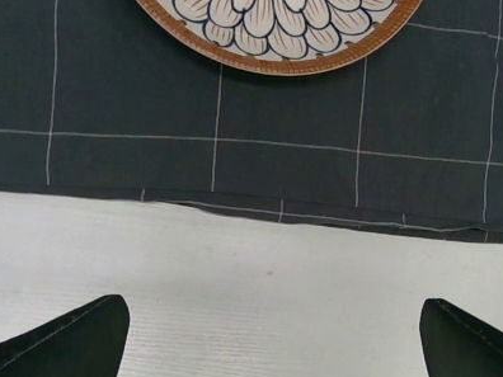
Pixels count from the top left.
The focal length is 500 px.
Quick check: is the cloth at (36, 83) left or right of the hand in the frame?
Left.
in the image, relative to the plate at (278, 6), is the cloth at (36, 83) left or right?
Left.
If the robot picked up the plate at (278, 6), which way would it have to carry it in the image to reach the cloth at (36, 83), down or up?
Down.
